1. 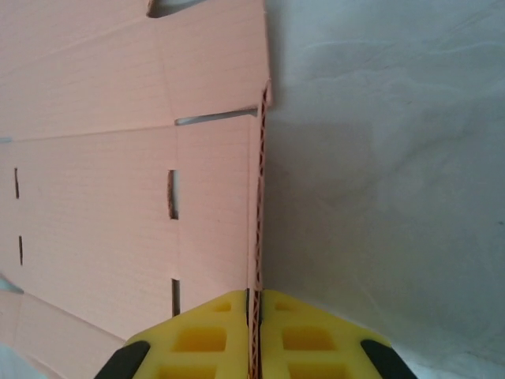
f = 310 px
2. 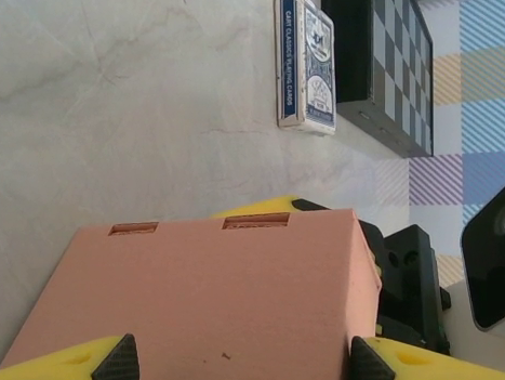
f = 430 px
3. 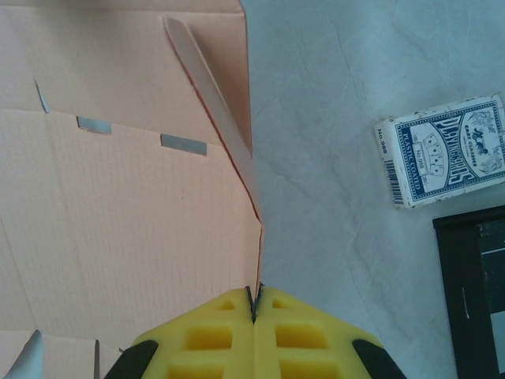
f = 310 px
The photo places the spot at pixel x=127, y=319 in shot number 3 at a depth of 18 centimeters.
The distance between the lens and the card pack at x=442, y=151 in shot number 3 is 22 centimeters.
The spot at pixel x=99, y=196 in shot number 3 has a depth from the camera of 15 centimeters.
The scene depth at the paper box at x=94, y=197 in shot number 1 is 16 centimeters.
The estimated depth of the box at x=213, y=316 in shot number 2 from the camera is 10 centimeters.
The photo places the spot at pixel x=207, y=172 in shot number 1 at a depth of 11 centimeters.
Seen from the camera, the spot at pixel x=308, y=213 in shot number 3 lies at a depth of 23 centimeters.
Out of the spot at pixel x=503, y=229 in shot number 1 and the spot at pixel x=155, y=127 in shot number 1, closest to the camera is the spot at pixel x=503, y=229 in shot number 1.
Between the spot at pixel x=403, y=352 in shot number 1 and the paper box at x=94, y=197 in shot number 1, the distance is 15 centimeters.
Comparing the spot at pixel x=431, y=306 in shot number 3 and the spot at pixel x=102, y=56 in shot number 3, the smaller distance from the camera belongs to the spot at pixel x=102, y=56 in shot number 3.
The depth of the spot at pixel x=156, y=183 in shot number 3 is 14 centimeters.
